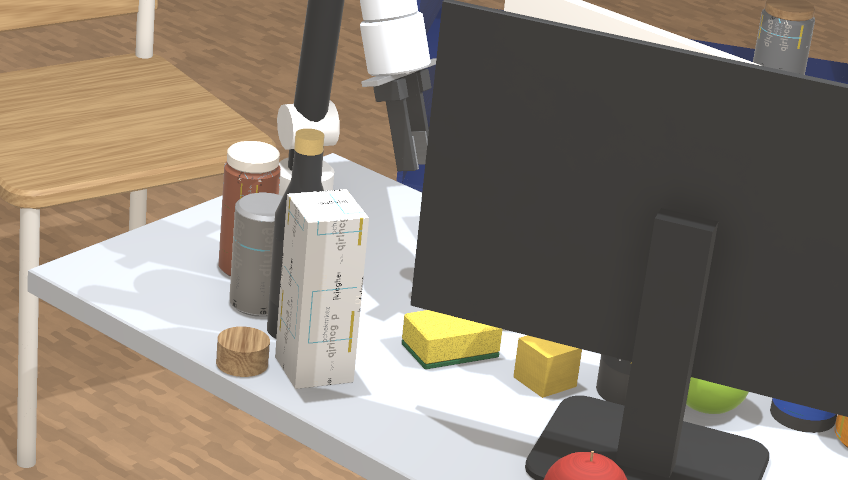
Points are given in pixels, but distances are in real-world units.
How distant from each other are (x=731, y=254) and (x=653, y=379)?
14.7 centimetres

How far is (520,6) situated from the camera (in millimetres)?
2883

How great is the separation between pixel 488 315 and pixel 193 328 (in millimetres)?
353

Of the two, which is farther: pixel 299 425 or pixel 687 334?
pixel 299 425

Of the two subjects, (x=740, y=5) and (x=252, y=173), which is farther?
(x=740, y=5)

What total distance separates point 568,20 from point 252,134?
23.63 inches

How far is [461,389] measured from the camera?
7.201ft

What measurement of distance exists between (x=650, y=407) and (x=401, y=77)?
46.8 centimetres

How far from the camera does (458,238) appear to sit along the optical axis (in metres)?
2.06

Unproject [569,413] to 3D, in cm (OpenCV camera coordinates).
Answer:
(14.9, 17.7, 215.3)

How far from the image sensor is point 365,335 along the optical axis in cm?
227.8

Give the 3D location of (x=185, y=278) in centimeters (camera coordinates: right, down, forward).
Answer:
(-26.6, 4.3, 235.5)

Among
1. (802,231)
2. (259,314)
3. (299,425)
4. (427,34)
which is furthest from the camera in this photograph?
(427,34)

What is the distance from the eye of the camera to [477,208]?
2.04 metres

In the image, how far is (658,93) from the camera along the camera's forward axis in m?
1.93

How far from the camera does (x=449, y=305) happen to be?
2098 millimetres

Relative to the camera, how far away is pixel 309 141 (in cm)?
215.8
